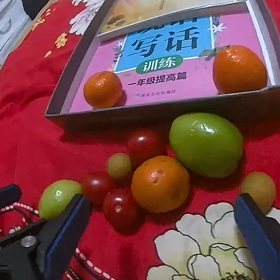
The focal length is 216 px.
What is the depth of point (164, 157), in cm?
14.7
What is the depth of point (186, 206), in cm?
14.9
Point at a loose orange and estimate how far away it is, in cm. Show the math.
Location: (160, 184)
Endpoints: (146, 161), (174, 210)
Apparent size = sqrt((174 - 146)^2 + (210 - 161)^2) = 56 px
Physical size ≈ 3.8 cm
Depth = focal length * physical size / apparent size = 216 * 3.8 / 56 = 14.7 cm
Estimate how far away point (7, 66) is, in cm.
40.6
